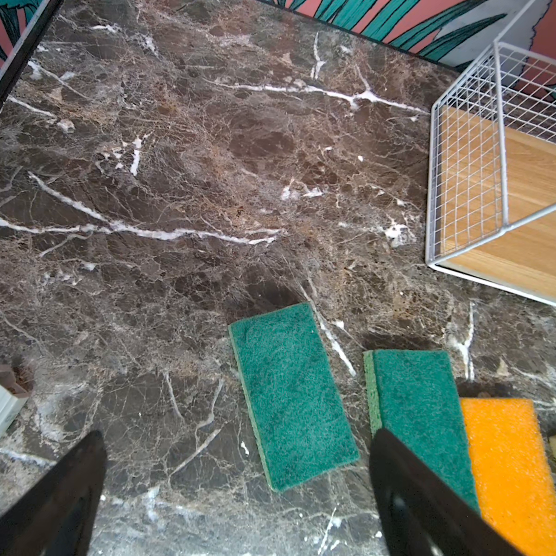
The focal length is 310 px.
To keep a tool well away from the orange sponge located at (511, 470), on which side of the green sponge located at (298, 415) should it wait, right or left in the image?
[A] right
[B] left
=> [B] left
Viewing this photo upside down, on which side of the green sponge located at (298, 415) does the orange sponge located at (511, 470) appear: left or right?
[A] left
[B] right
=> [A] left
